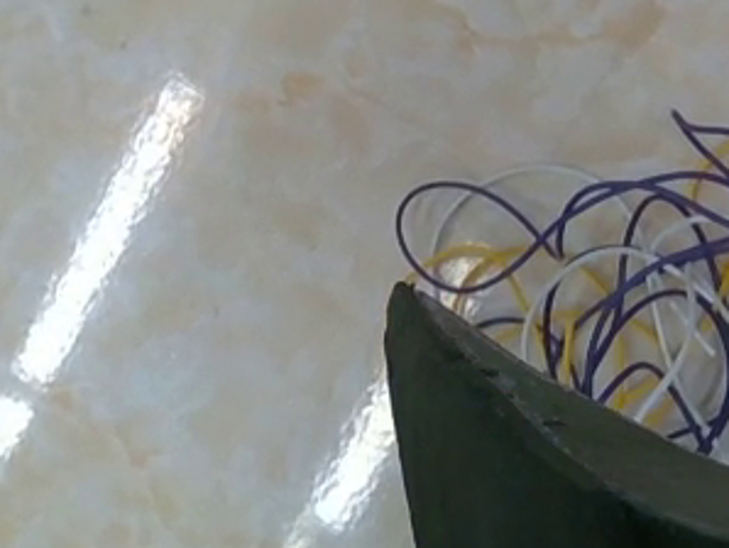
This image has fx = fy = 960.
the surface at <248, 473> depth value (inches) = 13
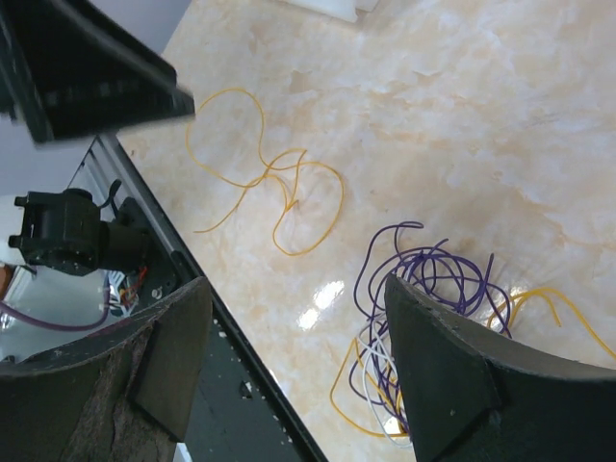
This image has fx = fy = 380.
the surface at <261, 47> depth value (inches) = 19
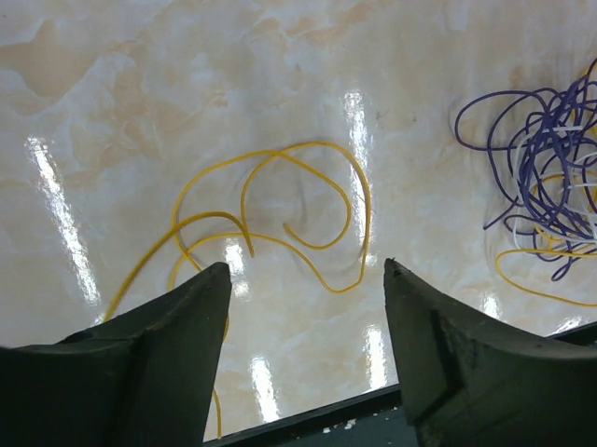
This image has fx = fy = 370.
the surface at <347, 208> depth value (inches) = 9
